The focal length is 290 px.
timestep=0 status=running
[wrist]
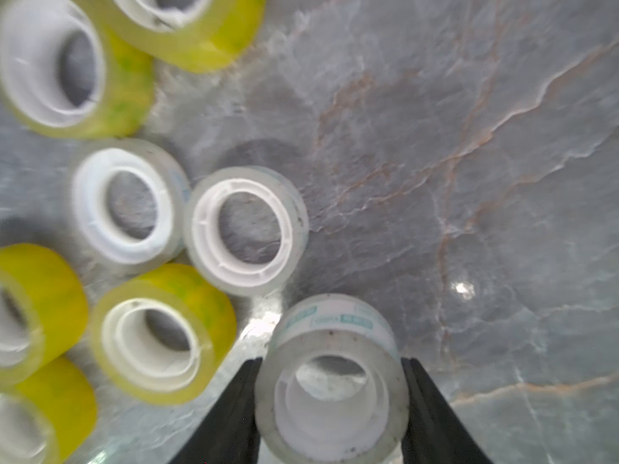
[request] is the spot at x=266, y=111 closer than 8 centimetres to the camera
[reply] no
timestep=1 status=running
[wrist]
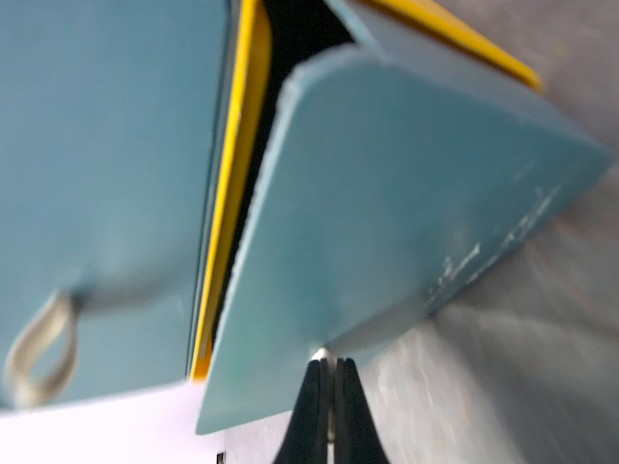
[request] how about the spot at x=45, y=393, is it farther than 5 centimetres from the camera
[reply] yes
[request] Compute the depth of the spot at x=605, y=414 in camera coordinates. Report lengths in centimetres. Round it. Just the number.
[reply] 6
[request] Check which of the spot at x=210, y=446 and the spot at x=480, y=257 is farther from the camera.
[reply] spot at x=210, y=446
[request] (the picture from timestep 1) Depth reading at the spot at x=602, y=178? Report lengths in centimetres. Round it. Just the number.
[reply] 6
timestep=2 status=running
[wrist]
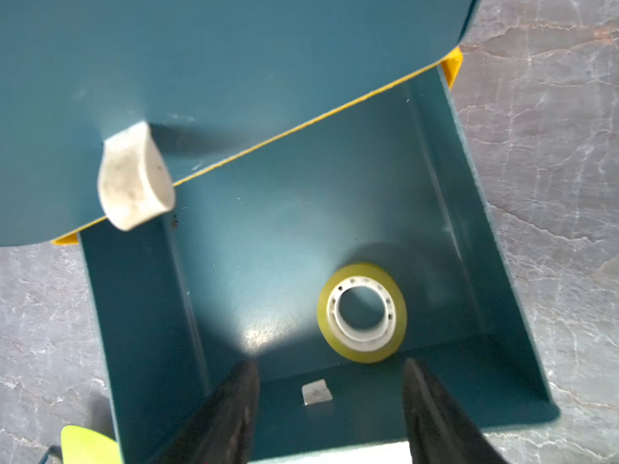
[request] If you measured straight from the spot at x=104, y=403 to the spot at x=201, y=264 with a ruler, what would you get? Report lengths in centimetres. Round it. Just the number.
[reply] 13
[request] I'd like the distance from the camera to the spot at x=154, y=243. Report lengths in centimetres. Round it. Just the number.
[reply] 19
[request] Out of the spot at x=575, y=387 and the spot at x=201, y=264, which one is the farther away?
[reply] spot at x=201, y=264
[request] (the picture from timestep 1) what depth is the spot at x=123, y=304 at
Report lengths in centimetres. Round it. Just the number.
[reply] 9
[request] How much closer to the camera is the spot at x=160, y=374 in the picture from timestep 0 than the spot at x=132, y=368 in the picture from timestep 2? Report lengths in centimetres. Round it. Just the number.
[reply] 4
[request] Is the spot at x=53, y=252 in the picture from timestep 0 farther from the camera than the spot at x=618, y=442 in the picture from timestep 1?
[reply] yes
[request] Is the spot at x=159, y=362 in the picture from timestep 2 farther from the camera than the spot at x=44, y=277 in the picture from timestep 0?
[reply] yes
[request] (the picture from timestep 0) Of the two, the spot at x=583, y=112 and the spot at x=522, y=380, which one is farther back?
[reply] spot at x=522, y=380
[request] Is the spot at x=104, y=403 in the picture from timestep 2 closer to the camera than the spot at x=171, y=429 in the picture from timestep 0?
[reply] no
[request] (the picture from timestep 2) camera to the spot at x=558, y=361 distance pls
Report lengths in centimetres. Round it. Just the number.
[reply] 14
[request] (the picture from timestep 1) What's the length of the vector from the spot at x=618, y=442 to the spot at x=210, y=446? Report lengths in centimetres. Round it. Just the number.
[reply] 68
